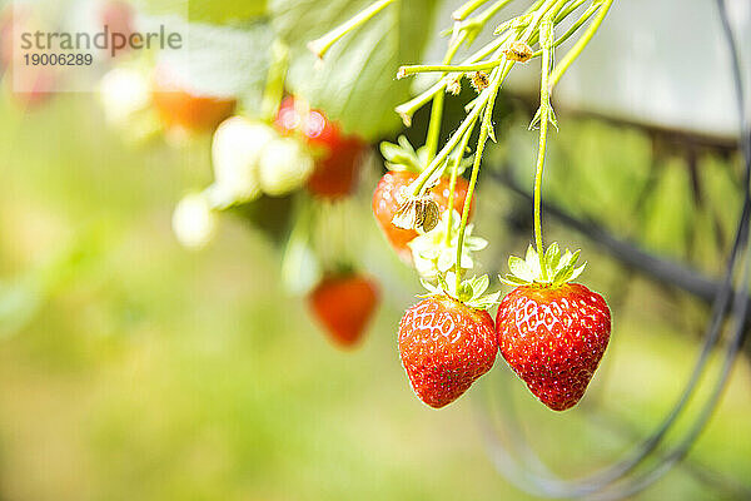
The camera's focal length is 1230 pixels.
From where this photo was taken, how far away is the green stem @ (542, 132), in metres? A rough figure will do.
0.29 metres.
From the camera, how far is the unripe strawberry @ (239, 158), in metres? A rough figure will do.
0.48 metres.
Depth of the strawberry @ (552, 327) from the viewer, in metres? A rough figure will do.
0.32 metres.
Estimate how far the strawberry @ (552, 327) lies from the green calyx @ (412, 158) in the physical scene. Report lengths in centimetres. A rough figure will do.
8 centimetres.
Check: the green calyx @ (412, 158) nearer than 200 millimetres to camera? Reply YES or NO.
NO.
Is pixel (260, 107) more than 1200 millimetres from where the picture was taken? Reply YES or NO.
NO.
